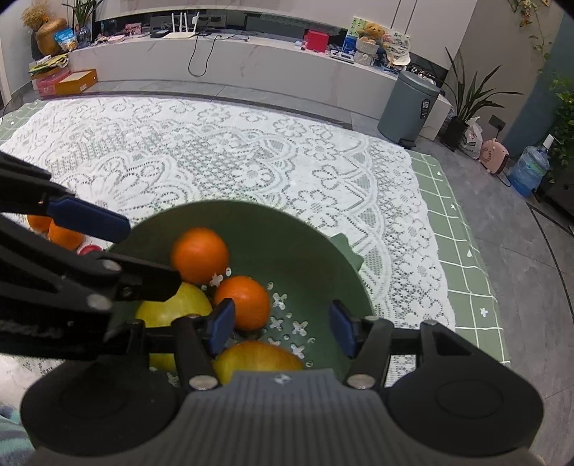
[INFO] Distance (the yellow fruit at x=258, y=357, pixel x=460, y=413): 5.5 in.
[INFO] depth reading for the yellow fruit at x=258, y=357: 6.4 in.
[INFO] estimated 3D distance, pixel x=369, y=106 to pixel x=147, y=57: 58.7 in.
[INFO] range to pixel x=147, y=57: 51.2 in.
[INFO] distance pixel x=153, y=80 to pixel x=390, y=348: 78.6 in.
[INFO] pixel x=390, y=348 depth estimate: 3.0 in.
